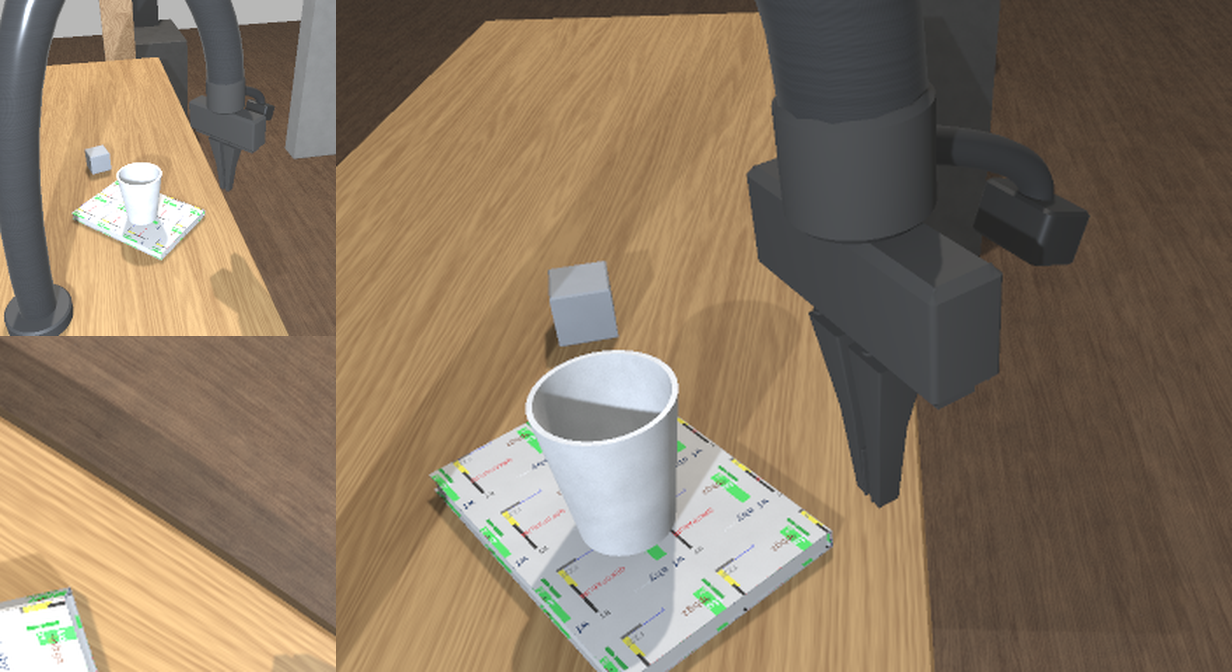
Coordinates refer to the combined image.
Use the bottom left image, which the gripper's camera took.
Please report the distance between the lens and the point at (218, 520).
38.9 in
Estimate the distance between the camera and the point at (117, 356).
37.0 in
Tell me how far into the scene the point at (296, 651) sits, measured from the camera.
7.7 in
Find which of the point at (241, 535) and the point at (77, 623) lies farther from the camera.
the point at (241, 535)
